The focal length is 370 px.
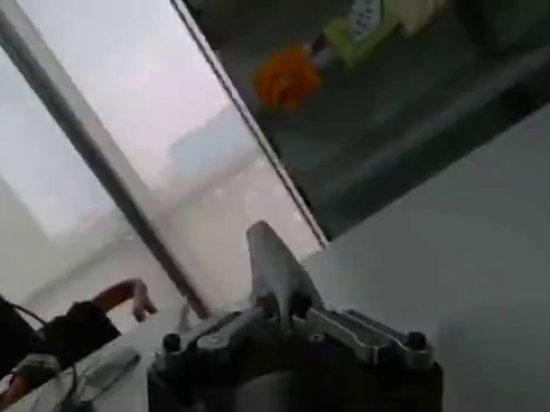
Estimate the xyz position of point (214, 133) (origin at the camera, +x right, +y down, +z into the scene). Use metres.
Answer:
(-0.279, -0.330, 1.686)

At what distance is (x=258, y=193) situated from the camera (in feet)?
5.757

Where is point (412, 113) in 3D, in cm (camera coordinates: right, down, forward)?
(50.3, -33.8, 137.8)

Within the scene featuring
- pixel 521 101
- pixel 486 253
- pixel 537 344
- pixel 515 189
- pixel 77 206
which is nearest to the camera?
pixel 537 344

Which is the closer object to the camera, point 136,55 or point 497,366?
point 497,366

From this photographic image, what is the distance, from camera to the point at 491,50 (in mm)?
1451

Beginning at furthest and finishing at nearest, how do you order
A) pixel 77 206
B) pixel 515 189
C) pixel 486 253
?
pixel 77 206 > pixel 515 189 > pixel 486 253

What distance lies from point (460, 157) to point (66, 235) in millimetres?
1833

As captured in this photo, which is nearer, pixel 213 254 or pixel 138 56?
pixel 138 56

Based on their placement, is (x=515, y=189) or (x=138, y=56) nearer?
(x=515, y=189)

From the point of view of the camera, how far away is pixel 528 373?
0.852ft

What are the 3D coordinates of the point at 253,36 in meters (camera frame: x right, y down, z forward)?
(-0.086, -0.665, 1.452)

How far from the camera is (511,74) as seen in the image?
1.158 meters

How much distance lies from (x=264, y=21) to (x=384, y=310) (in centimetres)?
134.1

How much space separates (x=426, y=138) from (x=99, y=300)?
1544mm

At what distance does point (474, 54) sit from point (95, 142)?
167.5 cm

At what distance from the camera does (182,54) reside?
160.4cm

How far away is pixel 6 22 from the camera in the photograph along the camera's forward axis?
1.554 m

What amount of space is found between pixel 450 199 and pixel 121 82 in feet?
5.041

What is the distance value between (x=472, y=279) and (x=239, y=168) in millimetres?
1417

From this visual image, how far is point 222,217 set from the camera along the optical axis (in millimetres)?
1778

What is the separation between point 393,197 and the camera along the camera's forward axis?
1548 millimetres

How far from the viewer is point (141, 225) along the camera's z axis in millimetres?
1766
